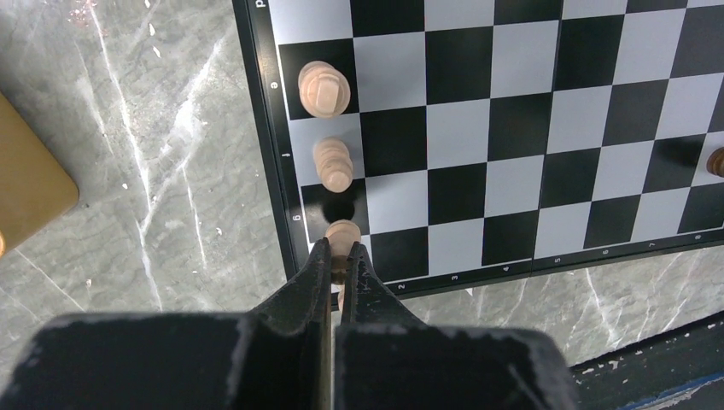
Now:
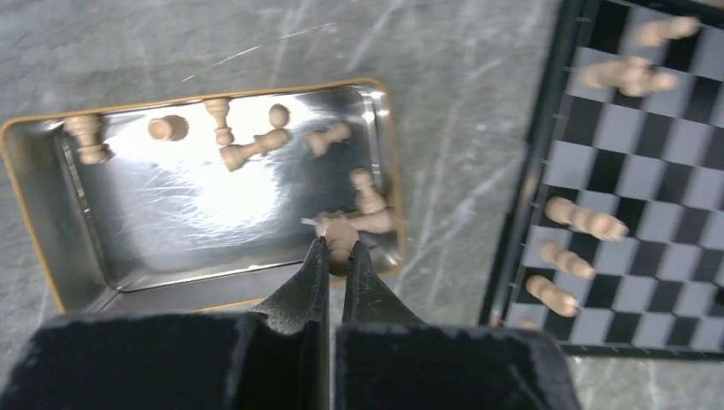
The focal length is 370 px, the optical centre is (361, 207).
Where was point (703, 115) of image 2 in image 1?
out of view
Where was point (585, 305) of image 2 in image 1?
[433, 219]
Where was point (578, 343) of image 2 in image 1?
[442, 274]
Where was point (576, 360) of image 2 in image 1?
[467, 291]
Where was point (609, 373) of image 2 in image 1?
[522, 295]
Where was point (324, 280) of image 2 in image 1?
on the gripper
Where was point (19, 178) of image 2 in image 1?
out of view
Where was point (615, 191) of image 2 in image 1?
[417, 25]
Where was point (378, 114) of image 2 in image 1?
out of view
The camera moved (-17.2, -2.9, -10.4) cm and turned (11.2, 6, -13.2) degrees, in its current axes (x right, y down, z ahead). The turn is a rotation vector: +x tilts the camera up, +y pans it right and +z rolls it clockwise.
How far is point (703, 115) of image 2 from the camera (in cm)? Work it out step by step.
In image 1: out of view, so can't triangulate
Depth ~ 27.4 cm
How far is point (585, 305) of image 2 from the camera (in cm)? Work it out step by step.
In image 1: (433, 219)
Lens distortion: small
With the camera's turn undone = (433, 219) rotated by (-11.2, -6, 13.2) degrees = (382, 304)
Shift in x = 382 - 585 = -203 px
Pixels from centre = 382 - 361 = 21 px
Depth = (focal length * move right - pixels from centre * move ahead) / shift = (370 * (-17.2) - 21 * (-10.4)) / (-203) = (-6364 - (-218.4)) / (-203) = -6145.6 / (-203) = 30.3 cm
